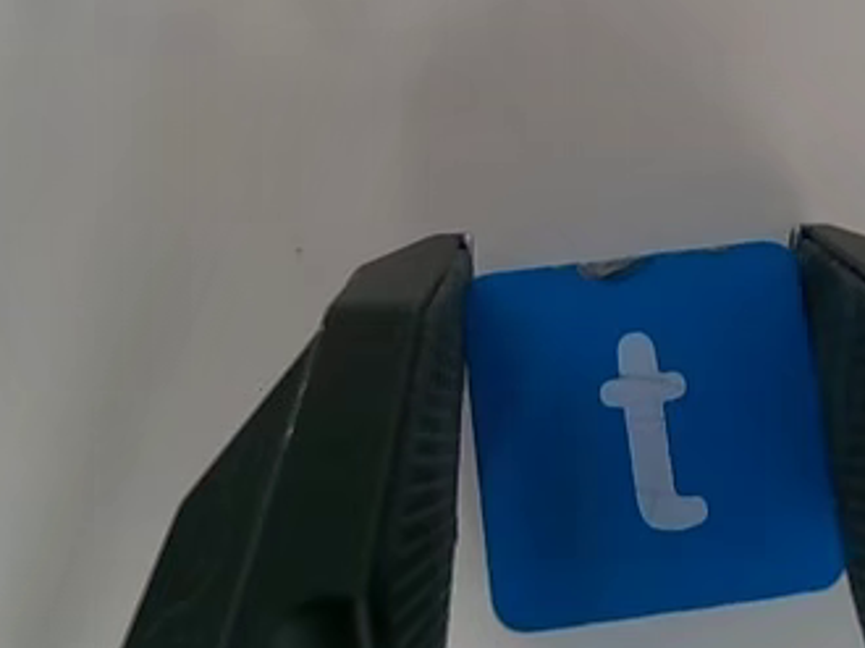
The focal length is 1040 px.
1. For my lab report, what is the width of the blue block? [meters] Format: JSON
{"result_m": 0.031}
2. depth from camera for the blue block
[meters] Format: JSON
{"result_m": 0.092}
